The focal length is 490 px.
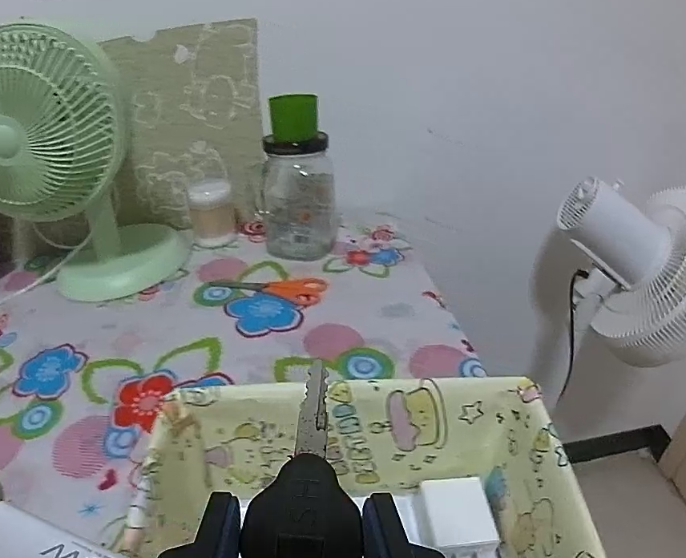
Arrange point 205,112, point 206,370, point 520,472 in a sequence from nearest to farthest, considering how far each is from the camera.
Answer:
point 520,472 → point 206,370 → point 205,112

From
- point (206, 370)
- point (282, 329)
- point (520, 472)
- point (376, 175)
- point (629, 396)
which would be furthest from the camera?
point (629, 396)

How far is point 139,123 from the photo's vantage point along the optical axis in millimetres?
593

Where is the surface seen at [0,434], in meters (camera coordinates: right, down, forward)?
(-0.287, 0.117, 0.326)

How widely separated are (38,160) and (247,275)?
10.16 inches

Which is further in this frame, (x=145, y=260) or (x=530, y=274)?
(x=530, y=274)

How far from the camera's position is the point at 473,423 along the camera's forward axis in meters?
0.253

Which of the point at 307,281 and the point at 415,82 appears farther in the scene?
the point at 415,82

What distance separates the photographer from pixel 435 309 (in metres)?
0.484

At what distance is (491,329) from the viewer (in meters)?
0.850

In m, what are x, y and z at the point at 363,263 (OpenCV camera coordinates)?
(0.023, -0.018, 0.564)

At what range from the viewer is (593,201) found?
57.8 cm

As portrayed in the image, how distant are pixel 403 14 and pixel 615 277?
17.78 inches

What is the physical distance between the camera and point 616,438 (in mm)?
1145

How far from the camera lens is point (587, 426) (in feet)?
3.614

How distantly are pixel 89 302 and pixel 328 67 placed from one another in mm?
412

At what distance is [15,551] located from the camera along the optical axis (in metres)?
0.087

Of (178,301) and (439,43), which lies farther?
(439,43)

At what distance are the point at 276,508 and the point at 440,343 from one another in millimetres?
342

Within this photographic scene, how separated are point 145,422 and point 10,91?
1.044 ft

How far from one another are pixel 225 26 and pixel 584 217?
1.663 feet

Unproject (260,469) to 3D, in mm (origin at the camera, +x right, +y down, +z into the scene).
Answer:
(-46, 105, 257)

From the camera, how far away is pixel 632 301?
0.610 meters
